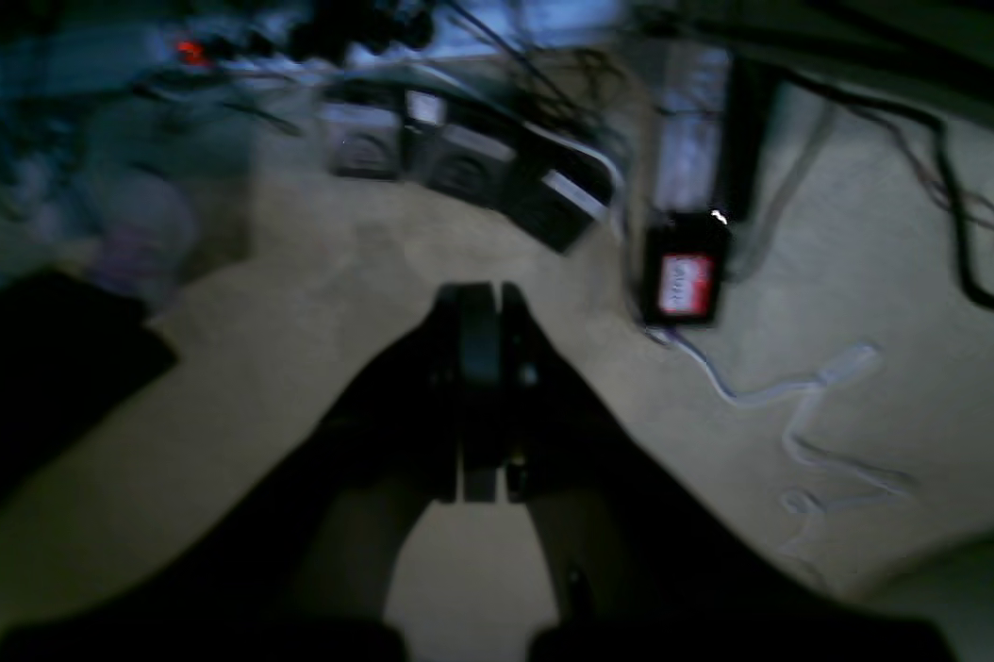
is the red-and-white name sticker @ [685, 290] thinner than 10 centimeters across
yep
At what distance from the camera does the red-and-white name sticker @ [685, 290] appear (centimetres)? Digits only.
63.8
